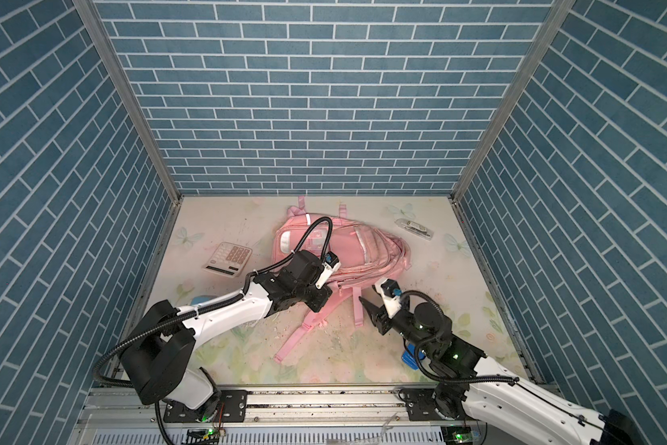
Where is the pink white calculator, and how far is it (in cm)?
(228, 259), 101.1 cm
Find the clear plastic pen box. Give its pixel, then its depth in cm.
(418, 229), 111.4 cm
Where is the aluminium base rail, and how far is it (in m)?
(266, 410), 0.755 m
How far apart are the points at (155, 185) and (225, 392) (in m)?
0.781
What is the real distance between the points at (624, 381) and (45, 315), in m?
1.237
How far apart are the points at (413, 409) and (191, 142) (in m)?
1.073
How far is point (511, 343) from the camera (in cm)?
86.6
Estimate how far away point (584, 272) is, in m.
0.705
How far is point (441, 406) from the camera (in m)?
0.676
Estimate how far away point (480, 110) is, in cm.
98.7
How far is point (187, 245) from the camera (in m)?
1.078
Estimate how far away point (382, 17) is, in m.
0.774
